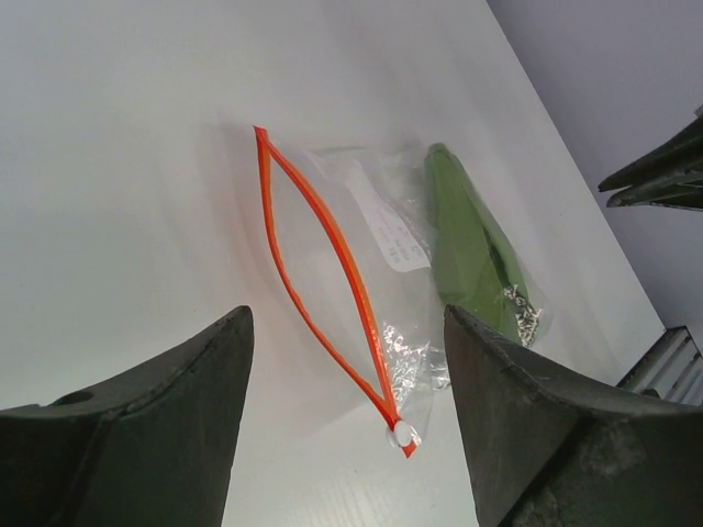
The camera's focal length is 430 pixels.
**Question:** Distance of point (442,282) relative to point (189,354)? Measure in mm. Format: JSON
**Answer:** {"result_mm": 342}

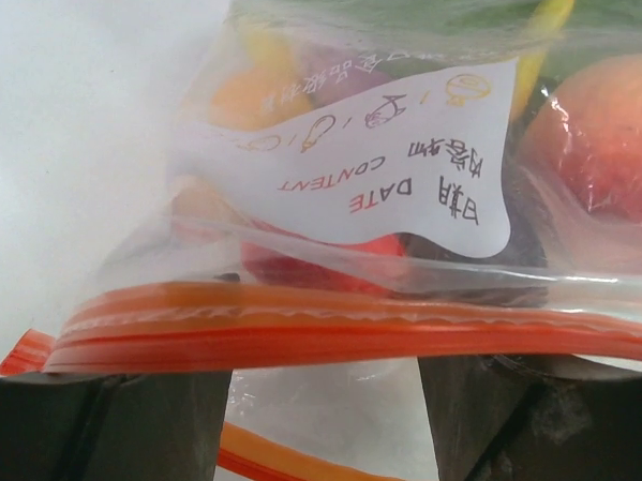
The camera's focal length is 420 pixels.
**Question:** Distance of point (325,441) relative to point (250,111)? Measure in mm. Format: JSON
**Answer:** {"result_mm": 177}

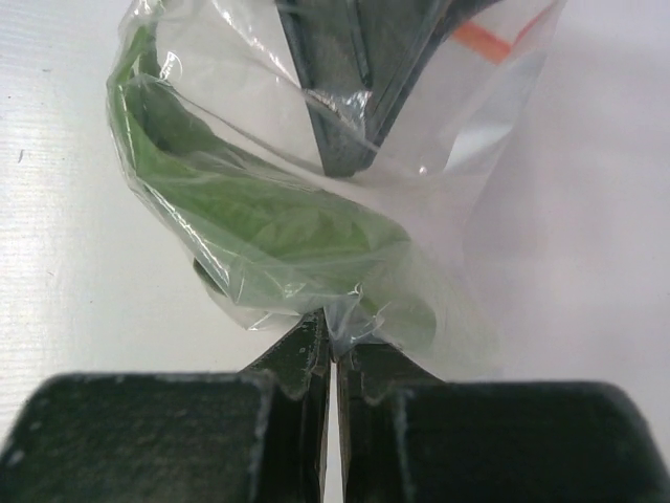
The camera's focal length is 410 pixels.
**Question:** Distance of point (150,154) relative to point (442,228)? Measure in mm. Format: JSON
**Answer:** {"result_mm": 233}

